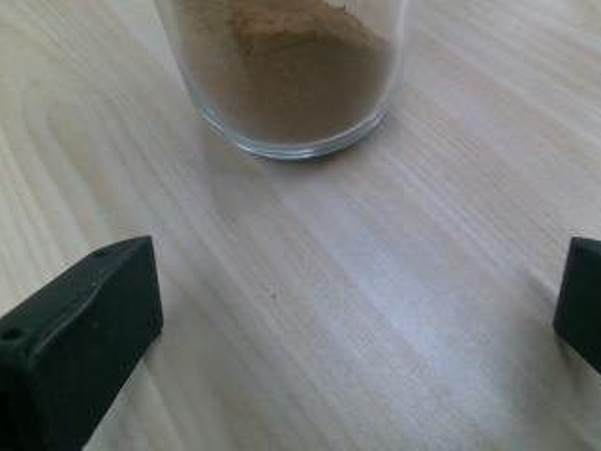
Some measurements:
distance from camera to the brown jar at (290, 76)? Approximately 4.7 inches.
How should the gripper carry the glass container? Grip it gently and keep it upright.
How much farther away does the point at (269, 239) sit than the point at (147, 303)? Approximately 2.0 inches.
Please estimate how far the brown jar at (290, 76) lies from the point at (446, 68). Approximately 3.9 inches.
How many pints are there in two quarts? Four pints.
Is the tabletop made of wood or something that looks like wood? Yes, it has a wood grain.
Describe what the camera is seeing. A clear glass container holding brown powder stands on a pale, wood-grained surface, with its top cut off by the edge of the picture. Two dark gripper fingers show at the lower left and right, with nothing between them but the bare surface.
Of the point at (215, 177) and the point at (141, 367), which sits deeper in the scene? The point at (215, 177).
